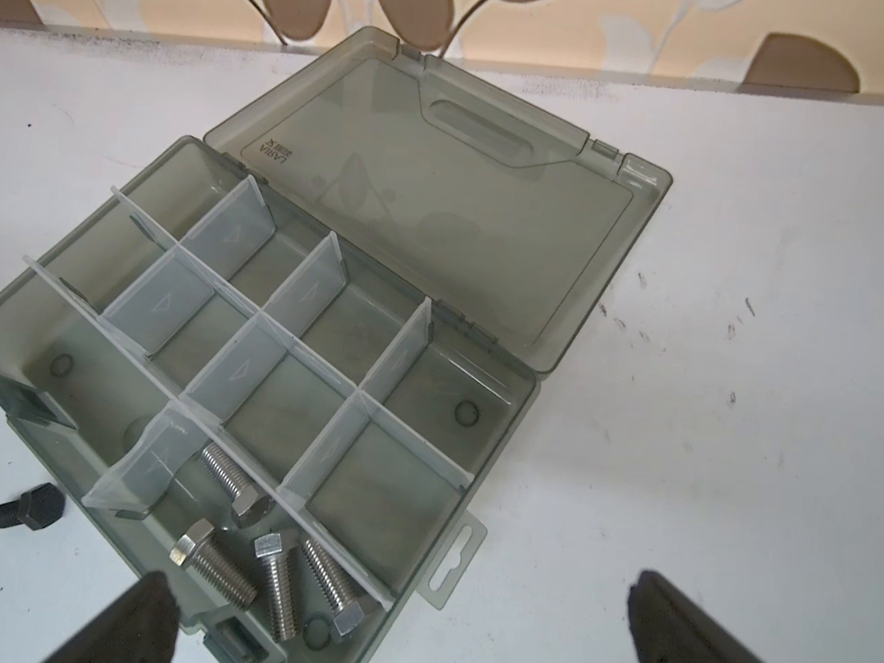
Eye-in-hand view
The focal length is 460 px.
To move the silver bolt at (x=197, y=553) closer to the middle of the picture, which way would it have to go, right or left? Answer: right
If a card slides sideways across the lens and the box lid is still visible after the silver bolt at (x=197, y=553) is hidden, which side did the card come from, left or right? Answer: left
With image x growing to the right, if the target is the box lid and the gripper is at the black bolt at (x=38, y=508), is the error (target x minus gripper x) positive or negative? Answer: positive
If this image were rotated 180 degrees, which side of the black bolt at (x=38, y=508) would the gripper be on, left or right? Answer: left
